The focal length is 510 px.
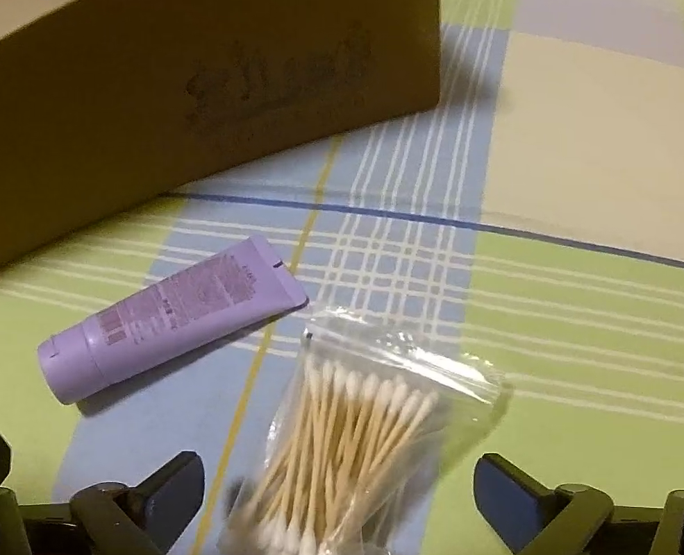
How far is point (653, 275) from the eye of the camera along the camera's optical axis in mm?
199

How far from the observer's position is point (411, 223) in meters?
0.230

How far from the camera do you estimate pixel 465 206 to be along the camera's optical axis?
230mm

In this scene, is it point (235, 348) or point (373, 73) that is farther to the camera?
point (373, 73)

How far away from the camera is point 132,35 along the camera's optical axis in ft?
0.596

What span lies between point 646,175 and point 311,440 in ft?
0.695

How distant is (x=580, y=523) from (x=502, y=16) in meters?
0.339

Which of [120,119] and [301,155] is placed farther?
[301,155]

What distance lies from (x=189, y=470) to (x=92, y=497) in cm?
3.5

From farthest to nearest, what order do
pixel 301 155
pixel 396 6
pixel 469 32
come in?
pixel 469 32
pixel 301 155
pixel 396 6

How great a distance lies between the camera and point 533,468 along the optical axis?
164 millimetres

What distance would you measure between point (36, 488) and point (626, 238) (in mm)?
281

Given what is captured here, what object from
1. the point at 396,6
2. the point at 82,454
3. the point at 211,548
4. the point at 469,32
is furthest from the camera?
the point at 469,32

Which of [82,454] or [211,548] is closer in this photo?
[211,548]

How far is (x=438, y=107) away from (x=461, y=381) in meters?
0.157

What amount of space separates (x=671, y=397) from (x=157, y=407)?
204mm

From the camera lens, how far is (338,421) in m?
0.142

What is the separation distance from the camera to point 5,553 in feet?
0.185

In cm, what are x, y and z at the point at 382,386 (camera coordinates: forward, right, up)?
(14.6, 1.2, -3.1)

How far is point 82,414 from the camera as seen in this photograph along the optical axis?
0.642 ft

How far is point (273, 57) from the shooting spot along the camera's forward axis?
8.46 inches

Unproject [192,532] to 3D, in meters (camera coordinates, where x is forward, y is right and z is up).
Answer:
(0.164, -0.054, -0.090)

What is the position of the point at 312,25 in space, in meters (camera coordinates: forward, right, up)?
(0.207, -0.013, 0.110)
